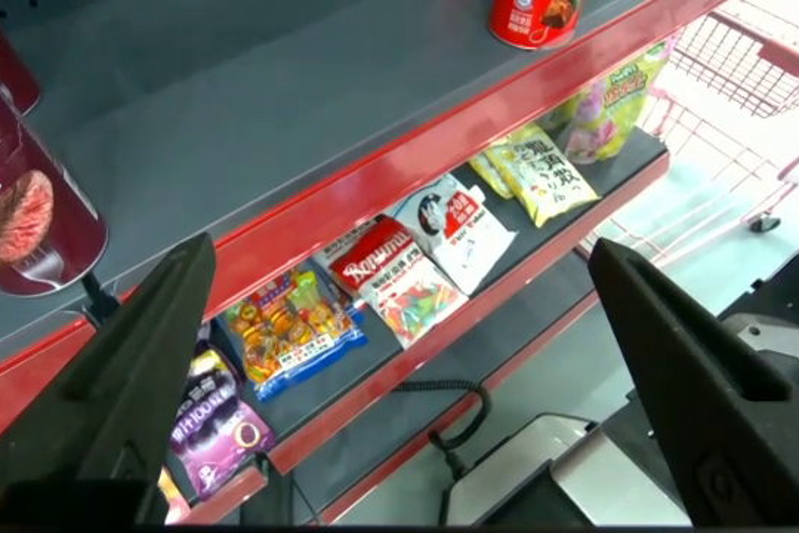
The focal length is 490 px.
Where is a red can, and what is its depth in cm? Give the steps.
Pixel: (533, 22)
Opposite edges: (490, 25), (576, 25)
Span in the image = 576 - 490 = 86 px
True span ≈ 6.2 cm
Depth = focal length · true span / span in the image = 490 · 6.2 / 86 = 35.3 cm
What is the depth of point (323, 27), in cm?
39.0
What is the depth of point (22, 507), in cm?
6.1
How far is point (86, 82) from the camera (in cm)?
36.3
